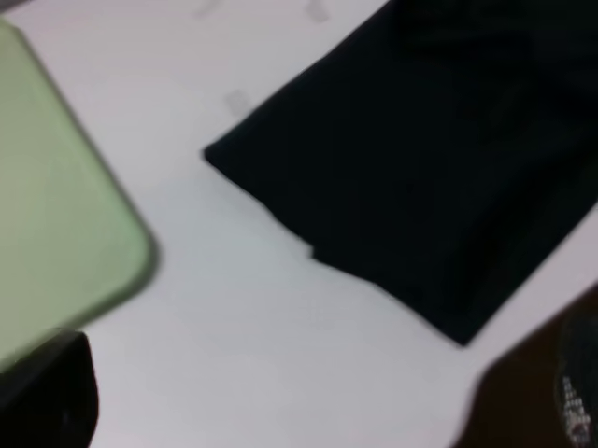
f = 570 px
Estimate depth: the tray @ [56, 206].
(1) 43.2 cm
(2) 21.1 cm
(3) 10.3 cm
(1)
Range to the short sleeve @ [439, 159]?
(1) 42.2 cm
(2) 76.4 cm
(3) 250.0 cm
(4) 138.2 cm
(1)
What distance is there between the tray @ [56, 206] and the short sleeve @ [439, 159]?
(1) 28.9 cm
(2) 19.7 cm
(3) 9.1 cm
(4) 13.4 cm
(1)
